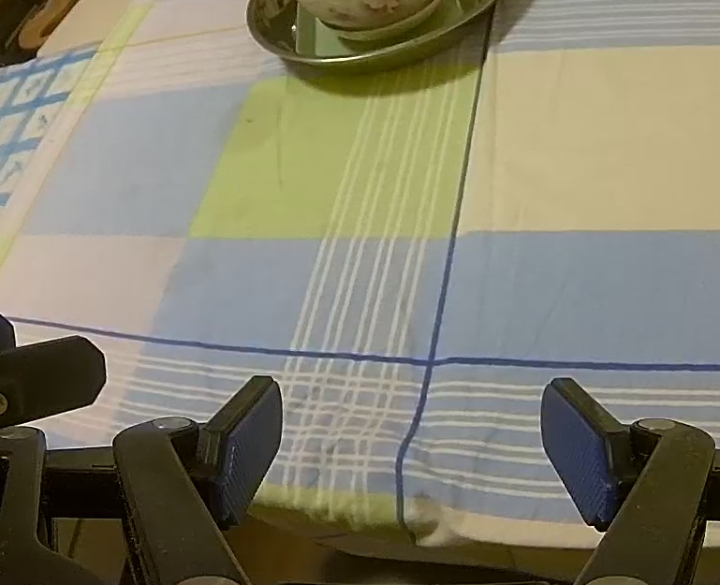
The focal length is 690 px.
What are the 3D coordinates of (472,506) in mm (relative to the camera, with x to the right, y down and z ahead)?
(47, 94, 291)

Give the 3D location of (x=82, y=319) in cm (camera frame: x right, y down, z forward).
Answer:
(-18.3, 2.1, 43.7)

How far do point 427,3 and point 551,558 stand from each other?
0.363m

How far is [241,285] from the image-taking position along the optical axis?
40.7 centimetres

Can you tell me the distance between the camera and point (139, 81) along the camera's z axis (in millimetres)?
575

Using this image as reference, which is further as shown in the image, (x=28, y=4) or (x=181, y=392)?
(x=28, y=4)

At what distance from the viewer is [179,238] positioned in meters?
0.447

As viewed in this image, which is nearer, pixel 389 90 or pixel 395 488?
pixel 395 488

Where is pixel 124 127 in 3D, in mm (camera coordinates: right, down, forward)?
(-196, -132, 542)

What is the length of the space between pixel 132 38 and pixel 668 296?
0.547 meters

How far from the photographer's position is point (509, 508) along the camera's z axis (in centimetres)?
28.5

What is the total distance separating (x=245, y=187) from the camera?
0.452m

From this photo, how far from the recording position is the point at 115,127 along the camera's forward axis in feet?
1.790

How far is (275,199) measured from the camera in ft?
1.432

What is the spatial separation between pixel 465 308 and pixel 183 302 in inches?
6.83

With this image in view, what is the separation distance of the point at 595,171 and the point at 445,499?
0.193 m

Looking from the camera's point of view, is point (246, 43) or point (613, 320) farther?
point (246, 43)

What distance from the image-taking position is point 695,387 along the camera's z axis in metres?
0.280

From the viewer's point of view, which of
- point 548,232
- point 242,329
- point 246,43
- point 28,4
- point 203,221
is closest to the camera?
point 548,232

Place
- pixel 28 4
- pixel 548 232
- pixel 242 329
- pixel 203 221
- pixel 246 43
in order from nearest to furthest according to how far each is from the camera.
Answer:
1. pixel 548 232
2. pixel 242 329
3. pixel 203 221
4. pixel 246 43
5. pixel 28 4

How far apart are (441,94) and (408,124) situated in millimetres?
31

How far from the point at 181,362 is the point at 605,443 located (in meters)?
0.327

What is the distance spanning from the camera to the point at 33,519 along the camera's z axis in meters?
0.069
